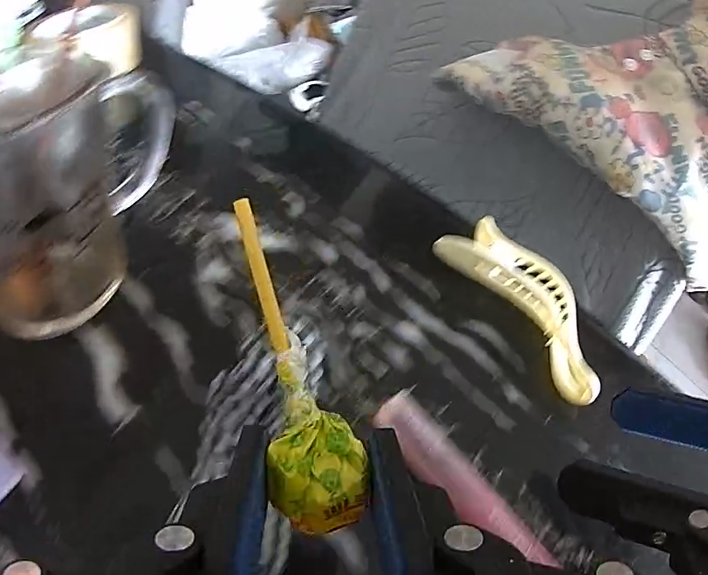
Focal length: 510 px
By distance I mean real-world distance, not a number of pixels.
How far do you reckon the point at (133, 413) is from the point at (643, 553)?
Best guess: 22.6 centimeters.
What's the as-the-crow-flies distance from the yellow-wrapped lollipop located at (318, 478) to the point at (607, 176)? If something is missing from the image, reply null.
approx 29.5 centimeters
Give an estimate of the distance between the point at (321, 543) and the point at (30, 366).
It comes to 14.5 centimeters.
